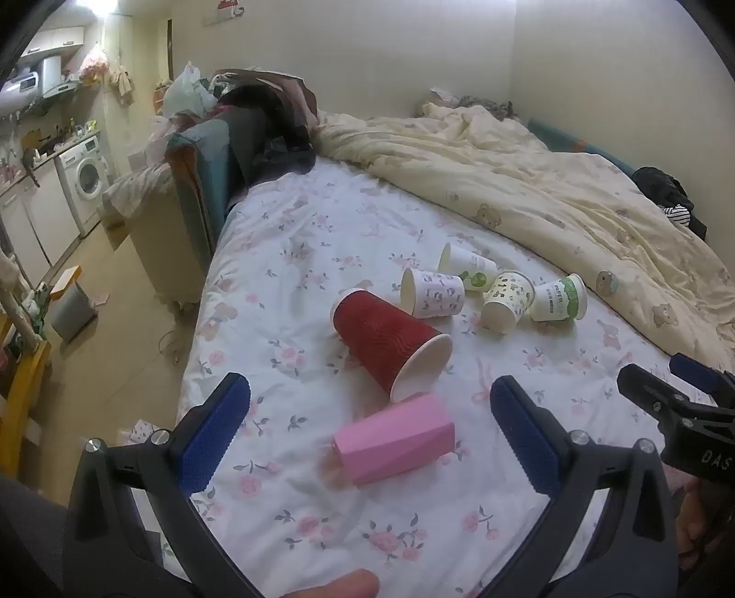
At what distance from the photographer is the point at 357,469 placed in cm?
19.3

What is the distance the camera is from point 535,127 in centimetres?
115.6

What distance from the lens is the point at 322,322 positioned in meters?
0.359

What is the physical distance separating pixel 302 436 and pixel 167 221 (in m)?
0.692

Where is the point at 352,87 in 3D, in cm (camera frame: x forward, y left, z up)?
(123.1, 9.0, 111.9)

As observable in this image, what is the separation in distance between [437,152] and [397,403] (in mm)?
742

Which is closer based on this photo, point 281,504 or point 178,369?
point 281,504

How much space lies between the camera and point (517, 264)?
1.509ft

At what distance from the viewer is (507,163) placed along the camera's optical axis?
78.0 cm

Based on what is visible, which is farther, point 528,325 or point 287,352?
point 528,325

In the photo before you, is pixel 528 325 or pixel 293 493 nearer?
pixel 293 493

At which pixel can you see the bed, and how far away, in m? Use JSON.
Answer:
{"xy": [321, 239], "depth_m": 0.495}

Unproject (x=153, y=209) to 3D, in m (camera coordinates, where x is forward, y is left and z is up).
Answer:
(0.575, 0.582, 0.232)

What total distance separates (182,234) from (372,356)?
67.3cm

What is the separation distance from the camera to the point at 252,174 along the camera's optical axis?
0.695 metres

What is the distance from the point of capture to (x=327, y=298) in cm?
39.0

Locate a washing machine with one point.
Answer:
(87, 175)

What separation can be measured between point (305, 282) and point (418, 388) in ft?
0.736

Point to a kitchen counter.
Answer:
(49, 158)

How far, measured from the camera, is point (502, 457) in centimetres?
23.3
